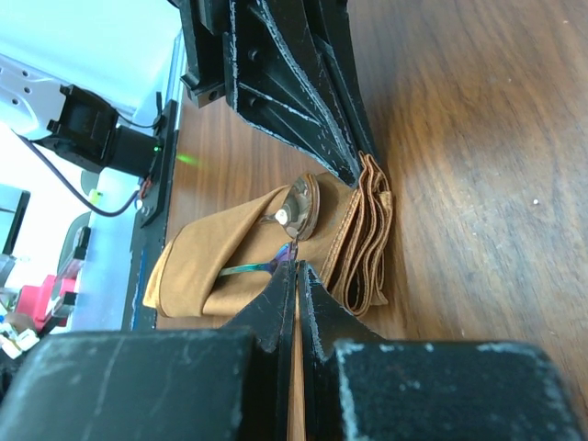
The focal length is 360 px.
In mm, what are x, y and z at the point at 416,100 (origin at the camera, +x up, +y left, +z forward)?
(64, -59, 184)

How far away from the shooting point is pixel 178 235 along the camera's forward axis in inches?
11.91

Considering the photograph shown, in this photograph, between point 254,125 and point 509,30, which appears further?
point 254,125

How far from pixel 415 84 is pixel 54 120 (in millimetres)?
408

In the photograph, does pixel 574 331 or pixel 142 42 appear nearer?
pixel 574 331

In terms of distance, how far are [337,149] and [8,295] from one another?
112.1cm

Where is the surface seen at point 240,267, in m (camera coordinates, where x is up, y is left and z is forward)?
(-0.028, 0.041, 0.243)

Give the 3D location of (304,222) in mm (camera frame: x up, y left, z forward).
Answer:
(2, -2, 199)

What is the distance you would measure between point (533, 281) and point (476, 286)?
0.02m

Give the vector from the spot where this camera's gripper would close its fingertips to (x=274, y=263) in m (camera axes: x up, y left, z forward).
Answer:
(-0.005, 0.016, 0.077)

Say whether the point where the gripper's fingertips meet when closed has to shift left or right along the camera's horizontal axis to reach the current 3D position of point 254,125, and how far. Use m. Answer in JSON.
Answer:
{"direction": "left", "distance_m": 0.025}

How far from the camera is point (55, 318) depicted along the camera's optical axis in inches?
34.98

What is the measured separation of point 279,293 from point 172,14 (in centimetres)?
68.7

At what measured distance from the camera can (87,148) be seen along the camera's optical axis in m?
0.44

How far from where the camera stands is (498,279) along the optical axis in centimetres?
13.2

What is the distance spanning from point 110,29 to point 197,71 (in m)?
0.62

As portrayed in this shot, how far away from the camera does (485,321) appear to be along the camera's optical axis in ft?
0.43

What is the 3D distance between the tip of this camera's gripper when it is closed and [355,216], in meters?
0.04

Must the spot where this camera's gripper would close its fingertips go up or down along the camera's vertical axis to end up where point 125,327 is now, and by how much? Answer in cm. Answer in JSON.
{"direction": "down", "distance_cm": 11.3}

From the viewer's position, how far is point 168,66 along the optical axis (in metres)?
0.66

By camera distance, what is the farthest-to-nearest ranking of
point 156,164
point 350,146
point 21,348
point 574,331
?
point 21,348, point 156,164, point 350,146, point 574,331

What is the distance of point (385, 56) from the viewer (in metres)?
0.21

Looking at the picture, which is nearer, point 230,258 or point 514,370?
point 514,370

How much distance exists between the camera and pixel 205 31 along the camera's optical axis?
0.17 metres

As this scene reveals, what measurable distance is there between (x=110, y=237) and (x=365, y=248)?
64.4cm

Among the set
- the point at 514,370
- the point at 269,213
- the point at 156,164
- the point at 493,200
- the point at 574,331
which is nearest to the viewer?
the point at 514,370

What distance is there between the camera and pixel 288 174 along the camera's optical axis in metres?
0.26
